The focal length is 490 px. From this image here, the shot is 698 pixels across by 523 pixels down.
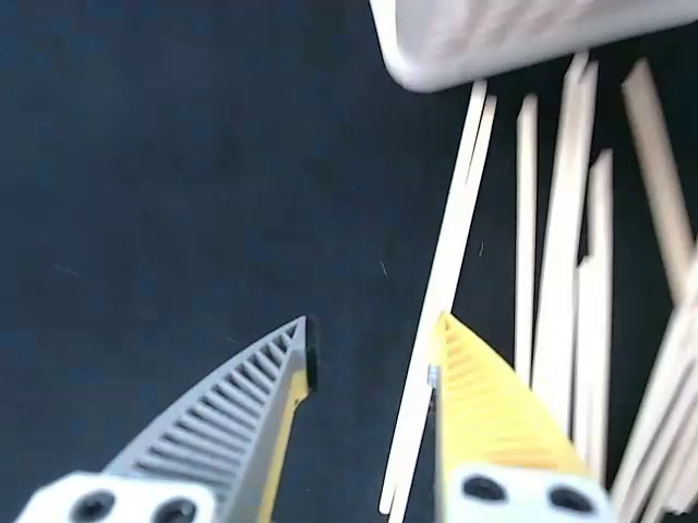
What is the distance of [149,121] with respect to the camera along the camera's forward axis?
0.207 metres

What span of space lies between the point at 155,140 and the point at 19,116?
0.060 metres

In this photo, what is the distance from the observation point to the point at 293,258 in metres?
0.209

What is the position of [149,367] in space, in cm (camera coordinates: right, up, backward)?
(-8.2, -4.9, -21.7)

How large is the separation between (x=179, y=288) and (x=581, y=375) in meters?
0.173

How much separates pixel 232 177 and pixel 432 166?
0.082m

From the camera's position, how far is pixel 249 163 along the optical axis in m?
0.206

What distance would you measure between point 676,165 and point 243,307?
0.184m

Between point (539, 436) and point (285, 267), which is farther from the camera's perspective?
point (285, 267)

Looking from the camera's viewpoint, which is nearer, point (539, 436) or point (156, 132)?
point (539, 436)

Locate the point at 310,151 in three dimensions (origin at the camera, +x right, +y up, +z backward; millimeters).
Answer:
(-11, 43, -204)

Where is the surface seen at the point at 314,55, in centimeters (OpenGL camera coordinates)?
(-0.9, 8.1, -20.0)

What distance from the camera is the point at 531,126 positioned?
0.197 metres

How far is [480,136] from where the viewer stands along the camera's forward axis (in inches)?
7.81

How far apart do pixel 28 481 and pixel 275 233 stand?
163 mm

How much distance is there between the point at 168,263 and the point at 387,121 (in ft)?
0.359

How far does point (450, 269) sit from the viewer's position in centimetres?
20.4

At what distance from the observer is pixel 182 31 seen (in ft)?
0.666

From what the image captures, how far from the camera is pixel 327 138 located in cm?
20.3

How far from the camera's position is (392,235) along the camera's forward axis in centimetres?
20.5
